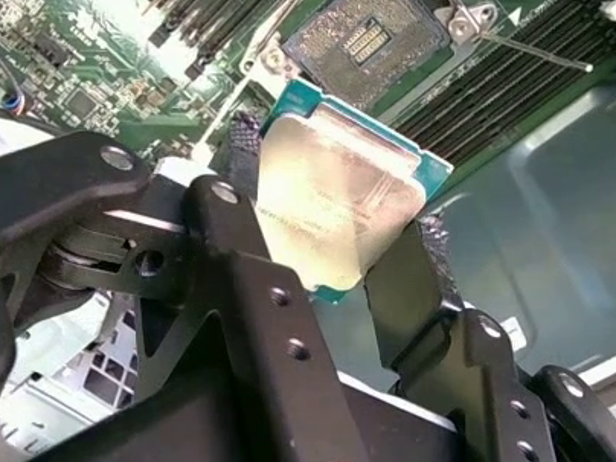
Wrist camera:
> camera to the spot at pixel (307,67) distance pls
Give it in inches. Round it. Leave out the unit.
11
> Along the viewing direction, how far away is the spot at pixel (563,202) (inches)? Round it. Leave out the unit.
10
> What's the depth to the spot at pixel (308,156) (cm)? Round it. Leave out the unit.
14
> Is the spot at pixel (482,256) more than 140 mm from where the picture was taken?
Yes
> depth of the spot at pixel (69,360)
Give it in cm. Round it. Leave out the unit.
30
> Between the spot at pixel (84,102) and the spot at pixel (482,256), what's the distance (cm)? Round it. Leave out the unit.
20
